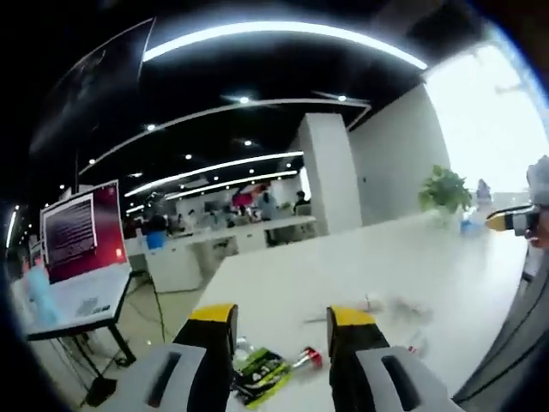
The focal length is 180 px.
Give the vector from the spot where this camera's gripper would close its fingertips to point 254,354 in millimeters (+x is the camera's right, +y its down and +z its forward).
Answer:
(-53, 199, 159)

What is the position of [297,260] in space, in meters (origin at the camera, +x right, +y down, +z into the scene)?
(0.065, 0.169, 0.842)

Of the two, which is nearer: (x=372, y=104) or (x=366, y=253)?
(x=366, y=253)

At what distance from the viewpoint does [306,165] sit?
129.65 inches

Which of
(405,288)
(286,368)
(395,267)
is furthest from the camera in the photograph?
(395,267)

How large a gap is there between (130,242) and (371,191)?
15.587ft

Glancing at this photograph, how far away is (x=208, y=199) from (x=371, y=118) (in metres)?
4.784

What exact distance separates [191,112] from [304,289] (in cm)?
303.5

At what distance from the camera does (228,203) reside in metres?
5.210

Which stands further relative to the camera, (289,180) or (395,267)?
(289,180)

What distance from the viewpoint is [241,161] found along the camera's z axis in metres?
4.802

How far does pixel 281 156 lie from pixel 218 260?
3222 mm

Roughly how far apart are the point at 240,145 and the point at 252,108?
1496 millimetres

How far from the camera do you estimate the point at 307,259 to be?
0.826 m

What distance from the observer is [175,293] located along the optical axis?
2.386 m

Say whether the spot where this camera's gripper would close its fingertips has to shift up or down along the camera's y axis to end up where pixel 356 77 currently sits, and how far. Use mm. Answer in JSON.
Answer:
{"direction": "up", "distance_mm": 2203}

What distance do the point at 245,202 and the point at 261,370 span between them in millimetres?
5163

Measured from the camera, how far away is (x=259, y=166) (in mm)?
5266

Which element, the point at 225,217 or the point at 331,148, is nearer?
the point at 331,148

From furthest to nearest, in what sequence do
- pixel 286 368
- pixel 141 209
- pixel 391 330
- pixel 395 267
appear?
1. pixel 141 209
2. pixel 395 267
3. pixel 391 330
4. pixel 286 368

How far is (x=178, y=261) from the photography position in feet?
7.765

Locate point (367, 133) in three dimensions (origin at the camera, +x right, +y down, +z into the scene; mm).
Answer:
(1678, -1812, 3022)

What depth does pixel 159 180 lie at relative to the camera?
14.163 feet

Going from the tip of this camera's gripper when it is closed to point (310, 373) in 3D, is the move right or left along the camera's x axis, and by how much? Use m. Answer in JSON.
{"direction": "right", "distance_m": 0.047}

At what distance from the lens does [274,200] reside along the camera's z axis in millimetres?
4545

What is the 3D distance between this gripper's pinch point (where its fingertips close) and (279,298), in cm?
42.5

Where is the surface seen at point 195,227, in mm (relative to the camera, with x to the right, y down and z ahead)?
(-2633, 104, 4989)
